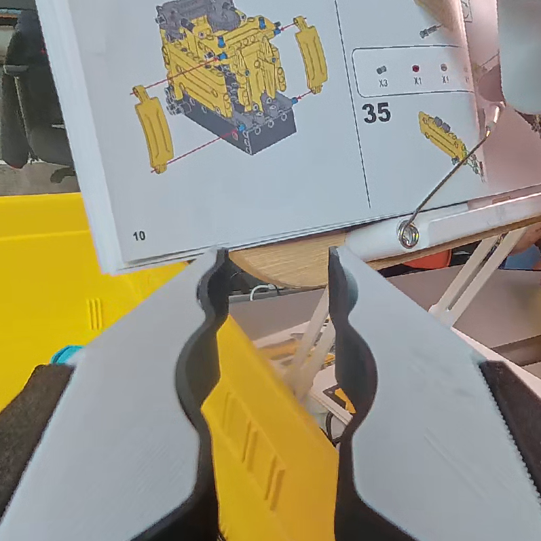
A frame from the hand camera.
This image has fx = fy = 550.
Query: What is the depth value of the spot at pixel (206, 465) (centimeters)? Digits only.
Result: 7.5
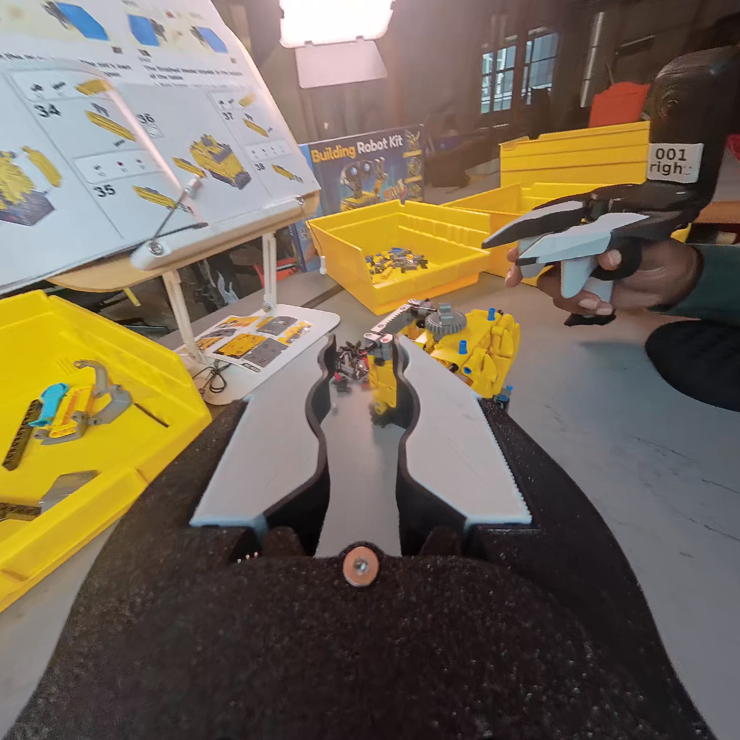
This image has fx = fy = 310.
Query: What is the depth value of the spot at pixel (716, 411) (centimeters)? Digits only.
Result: 25.2
